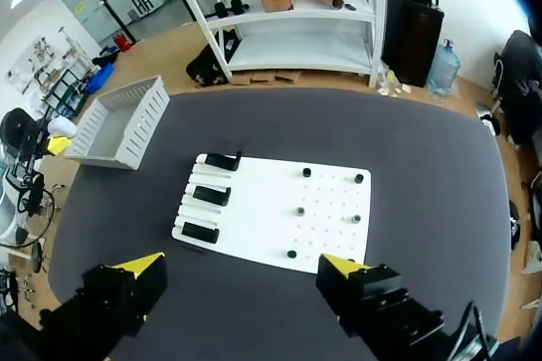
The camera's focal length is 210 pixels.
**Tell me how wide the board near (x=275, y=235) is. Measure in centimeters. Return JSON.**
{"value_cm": 15.8}

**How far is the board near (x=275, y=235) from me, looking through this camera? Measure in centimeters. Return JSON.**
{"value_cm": 28.7}

